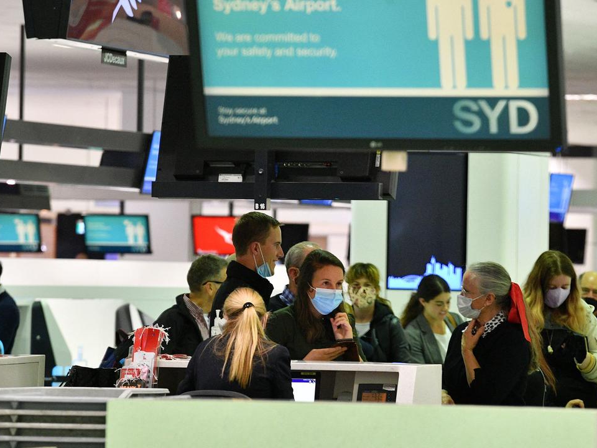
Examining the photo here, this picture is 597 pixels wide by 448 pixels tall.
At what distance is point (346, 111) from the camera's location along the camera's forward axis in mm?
6316

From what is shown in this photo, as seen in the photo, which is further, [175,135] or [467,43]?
[175,135]

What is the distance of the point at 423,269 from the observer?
59.2 feet

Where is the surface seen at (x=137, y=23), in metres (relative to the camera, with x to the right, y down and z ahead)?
(-0.66, -0.82, 8.56)

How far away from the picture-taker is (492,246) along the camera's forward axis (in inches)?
703

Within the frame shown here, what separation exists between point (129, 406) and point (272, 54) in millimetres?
1382

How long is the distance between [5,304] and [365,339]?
393 cm

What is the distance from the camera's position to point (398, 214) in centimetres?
1821

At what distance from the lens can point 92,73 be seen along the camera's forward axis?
982 inches

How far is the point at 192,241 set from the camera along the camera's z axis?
35.0 metres

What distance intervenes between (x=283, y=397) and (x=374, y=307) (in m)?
5.49

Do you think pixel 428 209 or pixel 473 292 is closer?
pixel 473 292

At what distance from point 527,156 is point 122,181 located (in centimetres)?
366

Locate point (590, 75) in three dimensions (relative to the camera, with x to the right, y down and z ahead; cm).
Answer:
(318, -161, 2289)

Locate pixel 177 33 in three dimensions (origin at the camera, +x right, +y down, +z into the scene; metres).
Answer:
(-0.51, -0.80, 8.86)

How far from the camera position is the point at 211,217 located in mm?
33635

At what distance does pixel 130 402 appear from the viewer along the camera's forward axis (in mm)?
5452

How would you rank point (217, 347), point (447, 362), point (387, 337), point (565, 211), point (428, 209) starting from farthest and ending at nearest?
point (565, 211), point (428, 209), point (387, 337), point (447, 362), point (217, 347)

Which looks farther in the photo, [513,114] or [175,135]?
[175,135]

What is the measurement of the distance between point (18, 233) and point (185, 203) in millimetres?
4041

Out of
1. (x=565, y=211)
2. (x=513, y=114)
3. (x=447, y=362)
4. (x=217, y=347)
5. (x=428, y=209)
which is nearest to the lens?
(x=513, y=114)

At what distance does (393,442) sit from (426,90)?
1.35m

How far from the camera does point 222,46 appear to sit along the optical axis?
6416 millimetres
